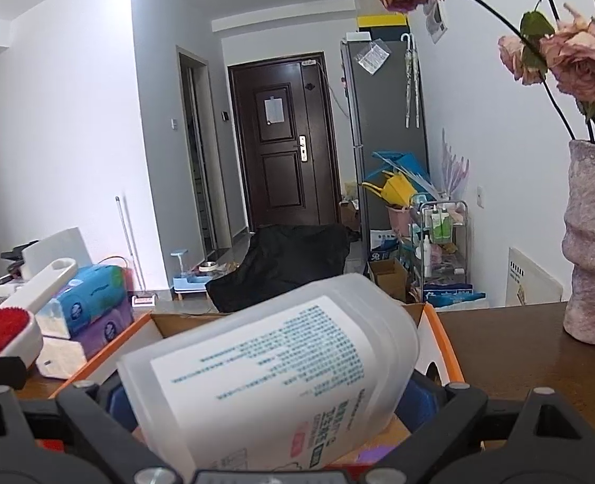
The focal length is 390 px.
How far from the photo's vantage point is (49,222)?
2.839 meters

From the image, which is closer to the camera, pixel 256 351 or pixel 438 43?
pixel 256 351

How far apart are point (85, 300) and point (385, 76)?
110.58 inches

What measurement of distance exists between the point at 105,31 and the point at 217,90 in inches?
74.33

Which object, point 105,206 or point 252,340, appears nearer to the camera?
point 252,340

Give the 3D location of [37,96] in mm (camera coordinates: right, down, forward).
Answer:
(-2120, -1258, 2579)

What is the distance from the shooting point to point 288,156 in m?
4.702

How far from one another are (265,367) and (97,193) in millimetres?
3051

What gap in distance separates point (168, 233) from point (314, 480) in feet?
9.993

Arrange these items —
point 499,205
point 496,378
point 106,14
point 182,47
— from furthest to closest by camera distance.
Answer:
point 182,47 → point 106,14 → point 499,205 → point 496,378

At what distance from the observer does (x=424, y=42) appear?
7.617ft

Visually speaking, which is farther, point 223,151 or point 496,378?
point 223,151

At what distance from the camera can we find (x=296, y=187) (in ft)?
15.680

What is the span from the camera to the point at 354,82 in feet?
9.147

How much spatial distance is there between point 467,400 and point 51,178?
3.402m

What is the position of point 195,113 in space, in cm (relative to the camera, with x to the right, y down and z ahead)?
(-102.0, -132.5, 376.5)

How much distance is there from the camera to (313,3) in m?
3.928

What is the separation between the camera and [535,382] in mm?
337

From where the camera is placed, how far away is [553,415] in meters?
0.073

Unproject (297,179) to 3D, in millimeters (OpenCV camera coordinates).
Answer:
(7, -765, 4758)

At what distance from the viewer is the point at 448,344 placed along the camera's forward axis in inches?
12.08

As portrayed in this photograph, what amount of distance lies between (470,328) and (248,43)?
4.737 meters

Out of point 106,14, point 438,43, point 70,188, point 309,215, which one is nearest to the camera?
point 438,43
